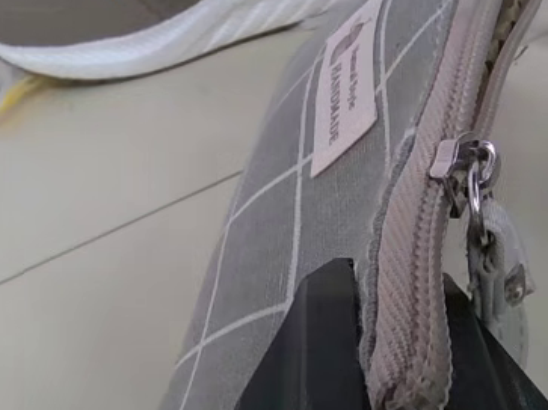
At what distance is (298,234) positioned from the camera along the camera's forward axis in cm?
13.0

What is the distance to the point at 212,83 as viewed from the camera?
36.2 cm

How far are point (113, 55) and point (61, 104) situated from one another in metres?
0.045

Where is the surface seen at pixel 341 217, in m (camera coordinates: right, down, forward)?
(0.014, 0.003, 0.119)

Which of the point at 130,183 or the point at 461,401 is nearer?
the point at 461,401

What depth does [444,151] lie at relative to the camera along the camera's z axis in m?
0.081

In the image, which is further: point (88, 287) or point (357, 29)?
point (88, 287)

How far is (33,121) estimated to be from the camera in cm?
36.7

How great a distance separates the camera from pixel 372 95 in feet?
0.424

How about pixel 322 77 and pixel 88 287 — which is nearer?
pixel 322 77

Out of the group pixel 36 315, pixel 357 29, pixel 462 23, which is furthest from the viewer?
pixel 36 315

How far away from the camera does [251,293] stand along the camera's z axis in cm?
13.4

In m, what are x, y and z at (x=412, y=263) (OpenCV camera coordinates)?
(0.017, 0.007, 0.070)

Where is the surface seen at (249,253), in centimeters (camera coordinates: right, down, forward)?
(-0.6, 1.2, 14.3)

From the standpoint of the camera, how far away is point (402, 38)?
12.8cm

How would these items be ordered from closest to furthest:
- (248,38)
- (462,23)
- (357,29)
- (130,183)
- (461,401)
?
(461,401)
(462,23)
(357,29)
(130,183)
(248,38)

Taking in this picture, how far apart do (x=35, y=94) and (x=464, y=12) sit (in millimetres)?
351

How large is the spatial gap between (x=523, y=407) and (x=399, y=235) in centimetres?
2.4

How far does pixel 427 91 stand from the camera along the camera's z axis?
99 mm

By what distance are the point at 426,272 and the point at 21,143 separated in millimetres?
321

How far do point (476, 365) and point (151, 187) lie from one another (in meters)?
0.230

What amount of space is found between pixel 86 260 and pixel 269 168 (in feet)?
0.382

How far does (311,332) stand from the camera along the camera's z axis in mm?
69
